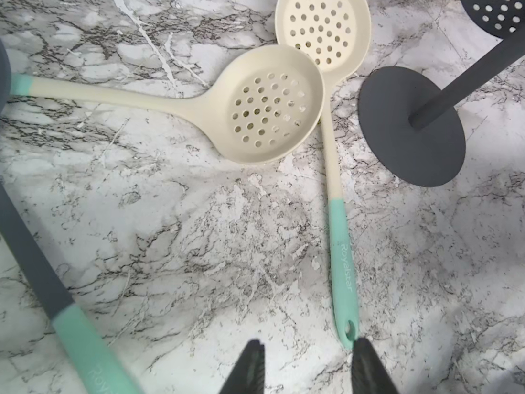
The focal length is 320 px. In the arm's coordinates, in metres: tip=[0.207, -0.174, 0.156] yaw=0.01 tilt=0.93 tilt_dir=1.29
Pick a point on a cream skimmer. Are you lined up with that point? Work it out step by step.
Cream skimmer: at (324, 23)
Going straight down, the gripper lands at: (226, 333)
Error right in the image ≈ 0.068 m
Error up in the image ≈ 0.265 m
Image right, in the arm's axes = (cos(yaw), sin(yaw)) = (cos(0.01), sin(0.01)) = (1.000, 0.010)
Image up, in the arm's axes = (-sin(yaw), cos(yaw)) = (-0.010, 1.000)
Move = error right · image right + error up · image up = 0.068 · (1.000, 0.010) + 0.265 · (-0.010, 1.000) = (0.065, 0.266) m
Goal = tip + move = (0.207, -0.174) + (0.065, 0.266) = (0.272, 0.092) m
Length of the move = √(0.065² + 0.266²) = 0.274 m
Lined up (within 0.02 m)? 0.274 ≥ 0.02, so no
